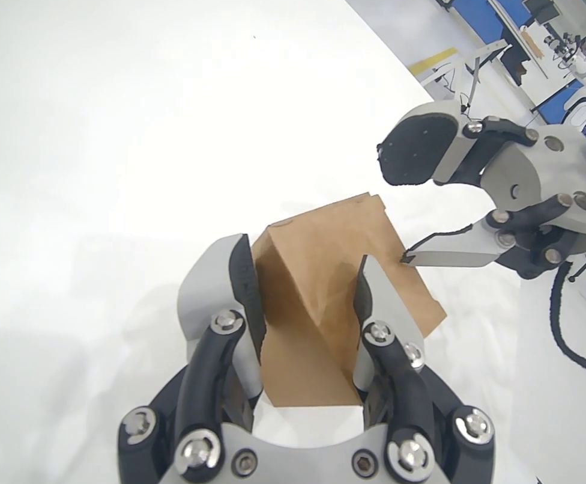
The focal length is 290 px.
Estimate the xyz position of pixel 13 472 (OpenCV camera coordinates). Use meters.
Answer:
(-0.114, 0.093, 0.103)

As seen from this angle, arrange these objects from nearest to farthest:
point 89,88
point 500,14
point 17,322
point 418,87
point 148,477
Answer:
point 148,477
point 17,322
point 89,88
point 418,87
point 500,14

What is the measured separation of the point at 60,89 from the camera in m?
0.19

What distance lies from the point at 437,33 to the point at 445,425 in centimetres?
470.3

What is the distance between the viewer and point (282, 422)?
6.41 inches

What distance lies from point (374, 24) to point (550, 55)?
4.539 feet

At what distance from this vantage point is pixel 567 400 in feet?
5.48

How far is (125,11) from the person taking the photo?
252 mm

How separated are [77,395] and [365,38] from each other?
0.62m

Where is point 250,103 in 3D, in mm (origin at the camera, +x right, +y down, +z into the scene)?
(-40, -130, 279)

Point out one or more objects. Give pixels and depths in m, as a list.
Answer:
- carton (328, 281): 0.123 m

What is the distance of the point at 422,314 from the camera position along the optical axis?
0.14m

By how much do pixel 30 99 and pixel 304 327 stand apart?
0.713 feet

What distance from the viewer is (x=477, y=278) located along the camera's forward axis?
0.35 metres

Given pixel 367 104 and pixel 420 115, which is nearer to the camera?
pixel 420 115

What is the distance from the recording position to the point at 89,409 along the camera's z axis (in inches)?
4.94

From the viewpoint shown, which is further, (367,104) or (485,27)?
(485,27)

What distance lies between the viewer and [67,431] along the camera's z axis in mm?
118
